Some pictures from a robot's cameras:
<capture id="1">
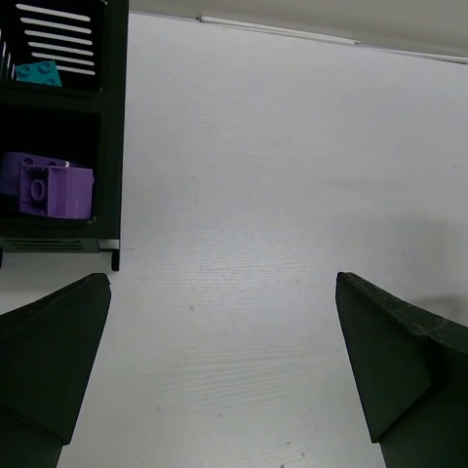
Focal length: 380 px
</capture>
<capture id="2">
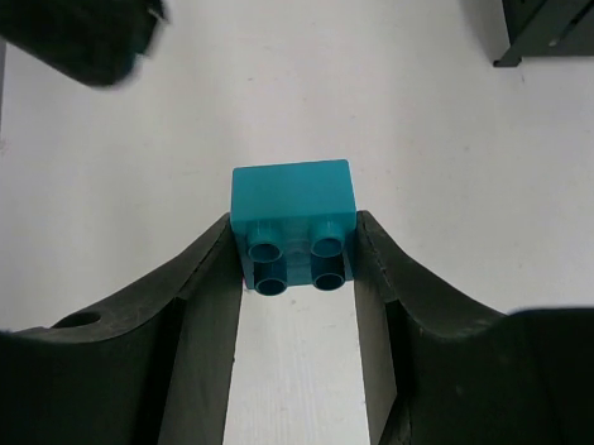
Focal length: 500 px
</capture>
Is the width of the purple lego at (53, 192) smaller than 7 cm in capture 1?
yes
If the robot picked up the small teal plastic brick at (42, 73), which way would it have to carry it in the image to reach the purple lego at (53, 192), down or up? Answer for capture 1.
down
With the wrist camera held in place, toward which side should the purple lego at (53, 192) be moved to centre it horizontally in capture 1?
right
